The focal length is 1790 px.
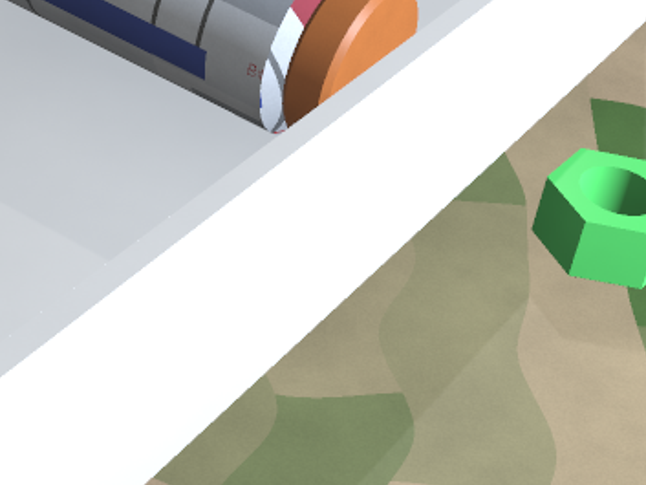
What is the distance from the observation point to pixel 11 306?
0.468 meters

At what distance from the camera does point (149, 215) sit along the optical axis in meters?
0.508

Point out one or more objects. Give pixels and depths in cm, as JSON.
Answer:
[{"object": "nut", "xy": [602, 233], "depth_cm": 51.4}]

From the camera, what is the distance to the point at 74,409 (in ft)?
1.236

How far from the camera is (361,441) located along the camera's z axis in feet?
1.490

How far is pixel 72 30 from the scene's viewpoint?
557 millimetres

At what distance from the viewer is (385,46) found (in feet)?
1.746
